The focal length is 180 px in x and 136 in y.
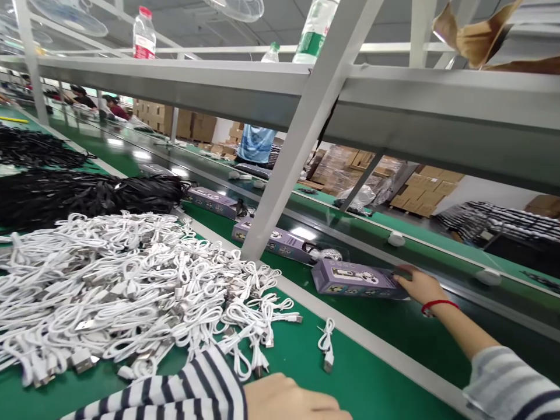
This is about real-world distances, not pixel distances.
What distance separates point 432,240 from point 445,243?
4.19 inches

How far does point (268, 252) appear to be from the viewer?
50.7 centimetres

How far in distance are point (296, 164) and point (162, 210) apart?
0.448m

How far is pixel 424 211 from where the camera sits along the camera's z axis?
4.777 m

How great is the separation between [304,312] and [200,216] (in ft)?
1.762

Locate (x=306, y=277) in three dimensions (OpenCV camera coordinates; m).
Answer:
(0.075, 0.250, 0.507)

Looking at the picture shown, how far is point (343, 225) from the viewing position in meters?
1.135

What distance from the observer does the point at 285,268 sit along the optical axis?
0.515 metres

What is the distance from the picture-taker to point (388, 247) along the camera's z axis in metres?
0.816

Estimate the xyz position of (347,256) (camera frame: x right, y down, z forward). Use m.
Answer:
(0.185, 0.171, 0.498)

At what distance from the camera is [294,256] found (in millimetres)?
485

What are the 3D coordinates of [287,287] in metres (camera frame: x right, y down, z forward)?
(0.016, 0.219, 0.390)

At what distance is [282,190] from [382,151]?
860 millimetres

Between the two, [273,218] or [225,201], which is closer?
[273,218]

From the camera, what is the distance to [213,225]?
2.264ft

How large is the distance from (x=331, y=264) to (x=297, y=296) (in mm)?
119

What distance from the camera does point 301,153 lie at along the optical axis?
298 millimetres

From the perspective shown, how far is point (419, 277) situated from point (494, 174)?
73.1 cm

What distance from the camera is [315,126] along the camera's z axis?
0.278m
